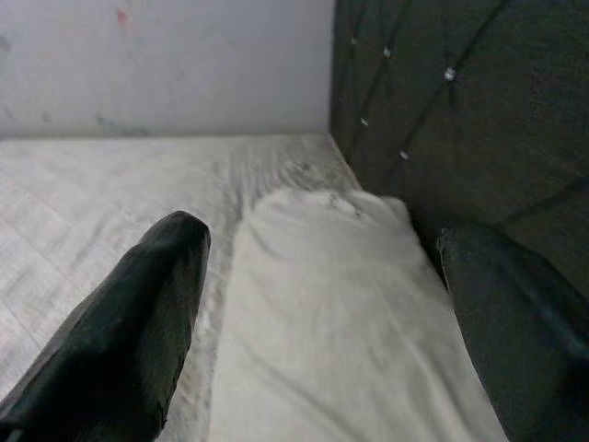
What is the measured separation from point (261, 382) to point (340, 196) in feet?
1.214

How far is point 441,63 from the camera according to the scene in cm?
56.1

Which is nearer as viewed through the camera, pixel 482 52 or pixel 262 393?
pixel 262 393

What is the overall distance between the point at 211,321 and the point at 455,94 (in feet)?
1.641

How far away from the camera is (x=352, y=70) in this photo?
100.6cm

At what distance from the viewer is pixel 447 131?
559 mm

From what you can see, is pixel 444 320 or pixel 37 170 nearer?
pixel 444 320

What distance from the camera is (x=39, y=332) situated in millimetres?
572

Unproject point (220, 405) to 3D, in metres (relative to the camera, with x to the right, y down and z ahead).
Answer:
(-0.065, 0.164, 0.328)

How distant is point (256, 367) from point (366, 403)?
105 mm

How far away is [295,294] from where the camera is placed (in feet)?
1.409

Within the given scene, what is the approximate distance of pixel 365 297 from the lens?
0.423 m

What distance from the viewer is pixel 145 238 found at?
0.084 m

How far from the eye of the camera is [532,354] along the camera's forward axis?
0.067 m

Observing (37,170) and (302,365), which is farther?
(37,170)

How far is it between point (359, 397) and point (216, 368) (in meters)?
0.138

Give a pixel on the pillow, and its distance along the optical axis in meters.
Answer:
(322,305), 0.418 meters

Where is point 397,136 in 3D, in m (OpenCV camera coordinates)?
(0.200, -0.160, 0.737)
